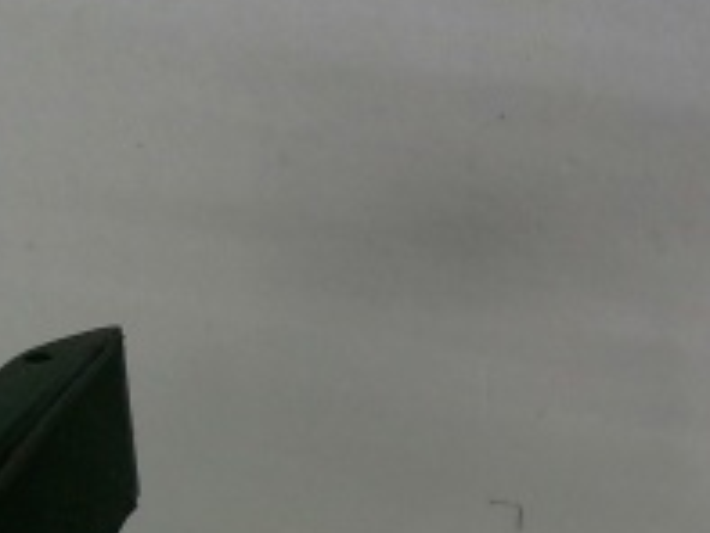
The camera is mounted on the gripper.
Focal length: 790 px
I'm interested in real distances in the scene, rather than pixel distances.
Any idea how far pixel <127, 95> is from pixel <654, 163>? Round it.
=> About 10 cm
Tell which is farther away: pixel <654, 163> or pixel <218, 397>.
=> Pixel <218, 397>
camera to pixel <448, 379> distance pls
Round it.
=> About 15 cm
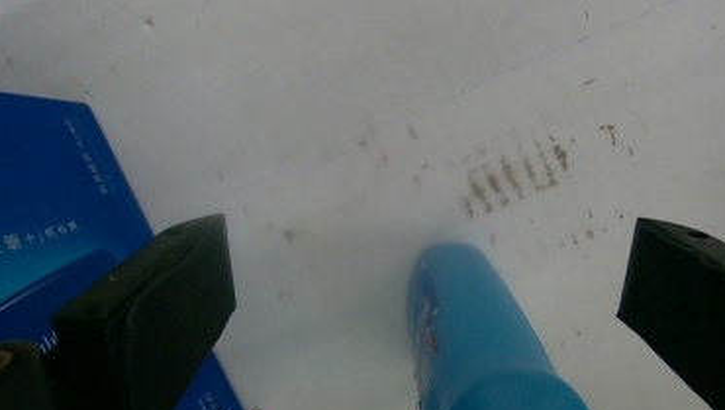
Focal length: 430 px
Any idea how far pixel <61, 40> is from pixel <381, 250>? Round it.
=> About 24 cm
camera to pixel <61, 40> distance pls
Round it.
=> About 27 cm
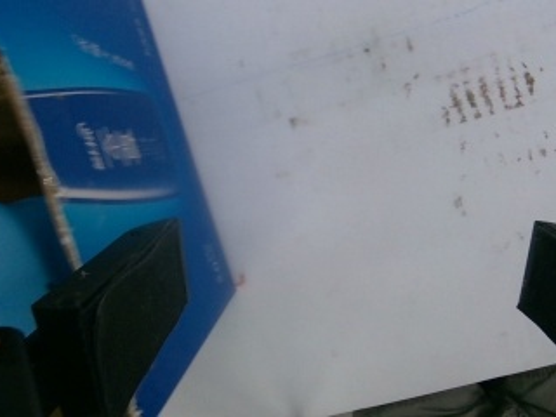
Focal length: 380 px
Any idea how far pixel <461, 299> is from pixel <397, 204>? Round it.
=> About 10 cm
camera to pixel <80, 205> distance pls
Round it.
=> About 16 cm
